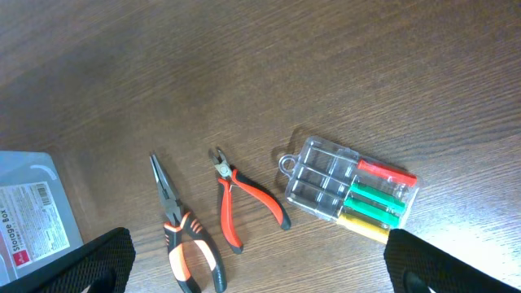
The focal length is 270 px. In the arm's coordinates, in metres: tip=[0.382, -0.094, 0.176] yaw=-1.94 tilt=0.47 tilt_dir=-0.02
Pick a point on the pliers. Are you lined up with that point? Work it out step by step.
Pliers: pixel (185, 222)
Spot straight below the gripper: (289, 181)
Error right in the image ~ -0.111 m
Error up in the image ~ -0.046 m
Image right, in the arm's axes = (cos(yaw), sin(yaw)) = (cos(-1.94), sin(-1.94)) = (-0.361, -0.933)
Image up, in the arm's axes = (-sin(yaw), cos(yaw)) = (0.933, -0.361)
Move = error right * image right + error up * image up = -0.111 * (-0.361, -0.933) + (-0.046) * (0.933, -0.361) = (-0.003, 0.120) m
Target = tip + move = (0.382, -0.094) + (-0.003, 0.120) = (0.379, 0.026) m
Distance to move = sqrt((-0.003)**2 + 0.120**2) = 0.120 m
Lined up (within 0.02 m)? 0.120 >= 0.02, so no
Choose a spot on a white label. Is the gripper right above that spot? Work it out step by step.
White label: pixel (31, 225)
Spot straight below the gripper: (289, 181)
Error right in the image ~ -0.256 m
Error up in the image ~ -0.044 m
Image right, in the arm's axes = (cos(yaw), sin(yaw)) = (cos(-1.94), sin(-1.94)) = (-0.361, -0.933)
Image up, in the arm's axes = (-sin(yaw), cos(yaw)) = (0.933, -0.361)
Move = error right * image right + error up * image up = -0.256 * (-0.361, -0.933) + (-0.044) * (0.933, -0.361) = (0.051, 0.255) m
Target = tip + move = (0.382, -0.094) + (0.051, 0.255) = (0.433, 0.161) m
Distance to move = sqrt(0.051**2 + 0.255**2) = 0.260 m
Lined up (within 0.02 m)? 0.260 >= 0.02, so no
